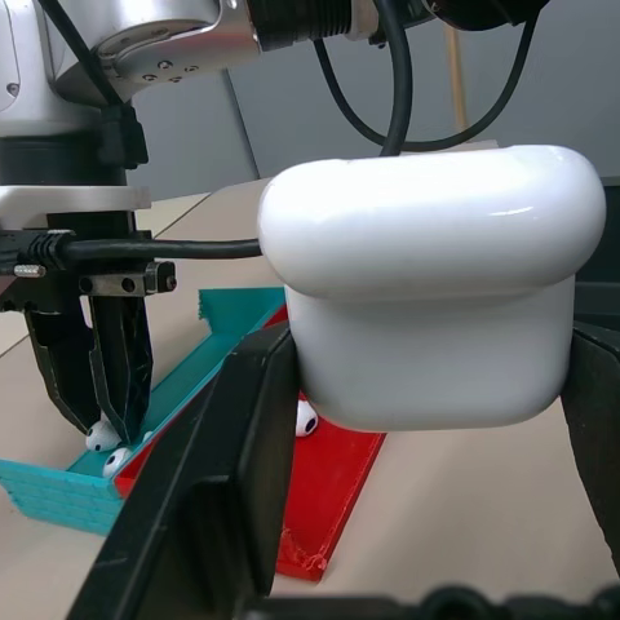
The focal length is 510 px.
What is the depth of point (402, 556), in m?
0.164
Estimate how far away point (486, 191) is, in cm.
6.9
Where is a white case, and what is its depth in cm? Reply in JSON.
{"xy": [430, 291], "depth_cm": 7.4}
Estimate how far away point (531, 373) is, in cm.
8.6
